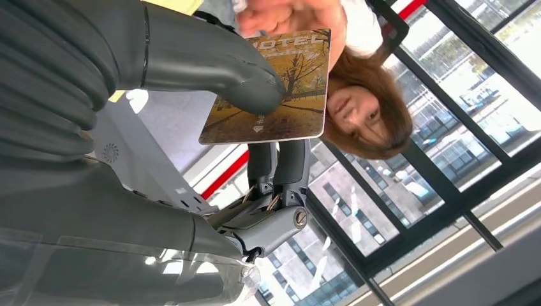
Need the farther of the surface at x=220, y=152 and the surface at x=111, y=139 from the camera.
The surface at x=220, y=152
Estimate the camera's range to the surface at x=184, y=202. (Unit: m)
1.29 m
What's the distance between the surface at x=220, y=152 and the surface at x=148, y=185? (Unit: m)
2.83 m
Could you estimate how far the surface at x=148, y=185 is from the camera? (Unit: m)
1.28 m
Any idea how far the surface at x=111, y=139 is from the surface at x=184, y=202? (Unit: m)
0.48 m
